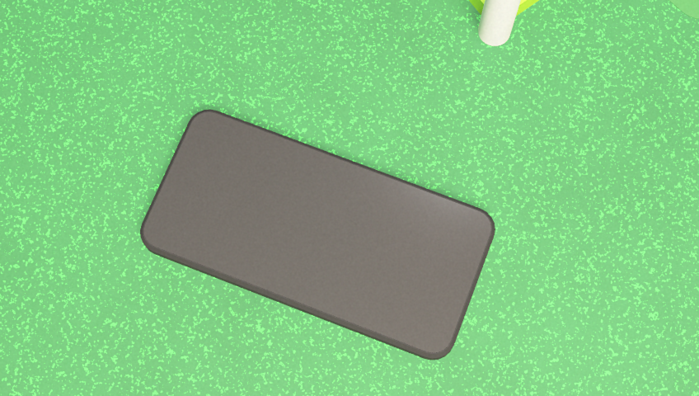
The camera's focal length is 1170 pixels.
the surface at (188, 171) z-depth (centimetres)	51.3
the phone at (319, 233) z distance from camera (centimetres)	50.5
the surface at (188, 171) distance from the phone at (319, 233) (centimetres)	6.4
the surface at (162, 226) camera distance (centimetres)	50.6
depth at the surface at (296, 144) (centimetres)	51.7
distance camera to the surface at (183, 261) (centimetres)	50.2
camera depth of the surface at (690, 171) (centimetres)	52.2
